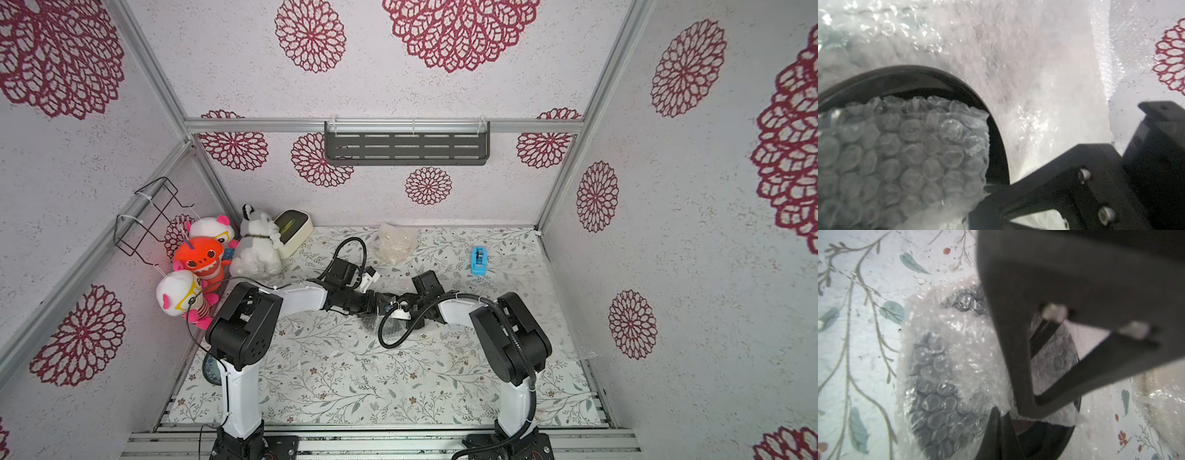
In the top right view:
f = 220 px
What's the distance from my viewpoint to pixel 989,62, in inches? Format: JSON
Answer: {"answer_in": 7.1}
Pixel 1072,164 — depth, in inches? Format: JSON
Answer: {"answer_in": 5.2}
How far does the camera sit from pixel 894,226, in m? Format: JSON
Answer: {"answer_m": 0.080}
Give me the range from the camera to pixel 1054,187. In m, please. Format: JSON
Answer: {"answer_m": 0.133}
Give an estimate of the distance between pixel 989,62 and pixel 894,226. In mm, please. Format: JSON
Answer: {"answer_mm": 132}
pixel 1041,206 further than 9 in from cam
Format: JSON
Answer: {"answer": false}
